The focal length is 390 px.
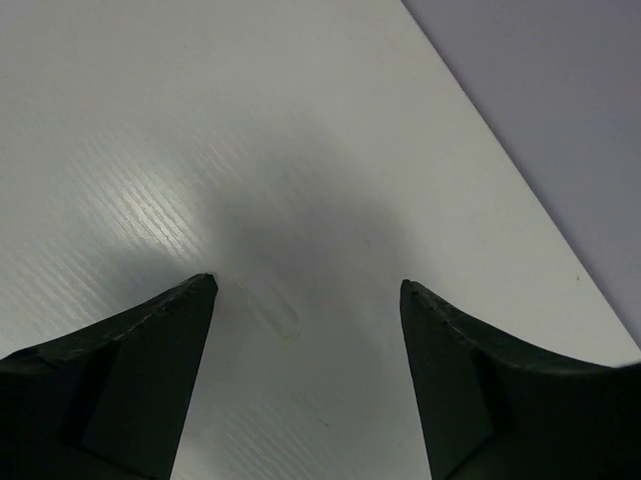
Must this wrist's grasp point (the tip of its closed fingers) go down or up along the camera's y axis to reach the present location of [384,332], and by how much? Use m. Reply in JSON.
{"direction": "down", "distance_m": 0.022}

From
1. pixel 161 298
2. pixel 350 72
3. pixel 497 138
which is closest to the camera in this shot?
pixel 161 298

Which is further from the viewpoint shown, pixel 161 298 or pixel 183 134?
pixel 183 134

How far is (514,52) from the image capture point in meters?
0.152

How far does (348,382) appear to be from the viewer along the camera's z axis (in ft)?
0.553

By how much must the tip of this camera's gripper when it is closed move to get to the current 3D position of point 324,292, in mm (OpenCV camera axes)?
(8, 4, 16)

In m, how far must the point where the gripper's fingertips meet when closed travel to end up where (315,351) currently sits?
0.033

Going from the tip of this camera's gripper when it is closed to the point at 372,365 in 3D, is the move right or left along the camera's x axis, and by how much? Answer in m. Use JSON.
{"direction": "right", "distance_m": 0.028}

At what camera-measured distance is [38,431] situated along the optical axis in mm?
60

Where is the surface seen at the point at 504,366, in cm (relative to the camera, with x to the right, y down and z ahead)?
(3.2, 2.2, 6.9)

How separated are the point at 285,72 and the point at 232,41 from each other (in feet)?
0.077

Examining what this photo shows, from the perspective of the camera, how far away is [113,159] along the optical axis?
14.4 centimetres

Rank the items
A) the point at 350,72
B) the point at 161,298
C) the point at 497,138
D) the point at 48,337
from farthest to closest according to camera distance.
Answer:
1. the point at 497,138
2. the point at 350,72
3. the point at 48,337
4. the point at 161,298

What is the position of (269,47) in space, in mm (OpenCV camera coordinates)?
(-20, -79, 157)

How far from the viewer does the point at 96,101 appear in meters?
0.143

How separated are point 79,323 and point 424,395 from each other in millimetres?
123

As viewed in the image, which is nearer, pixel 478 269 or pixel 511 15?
pixel 511 15

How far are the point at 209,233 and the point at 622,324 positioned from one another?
0.215m

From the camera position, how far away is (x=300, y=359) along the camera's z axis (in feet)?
0.536

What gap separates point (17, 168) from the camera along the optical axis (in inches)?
5.40

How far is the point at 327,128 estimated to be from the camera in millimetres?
163

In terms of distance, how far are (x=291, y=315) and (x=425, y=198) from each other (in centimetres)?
7.8

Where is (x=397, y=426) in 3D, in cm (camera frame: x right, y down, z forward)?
(3.4, 8.2, 17.5)

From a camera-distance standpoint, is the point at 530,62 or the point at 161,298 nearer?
the point at 161,298

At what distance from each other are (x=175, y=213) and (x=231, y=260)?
0.091 feet

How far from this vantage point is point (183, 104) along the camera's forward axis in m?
0.150

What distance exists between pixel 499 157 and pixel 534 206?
0.030 m
